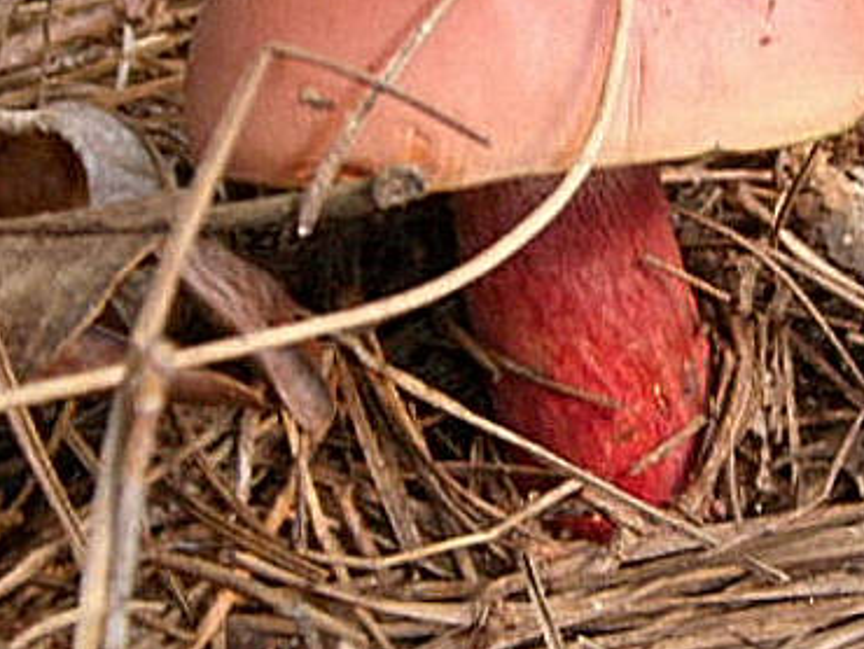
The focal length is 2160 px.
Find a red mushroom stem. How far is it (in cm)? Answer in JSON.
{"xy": [594, 328], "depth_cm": 30.9}
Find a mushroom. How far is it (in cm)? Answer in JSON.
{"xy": [545, 82], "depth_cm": 25.7}
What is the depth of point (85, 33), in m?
0.382
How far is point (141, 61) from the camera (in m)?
0.377
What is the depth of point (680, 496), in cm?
31.5
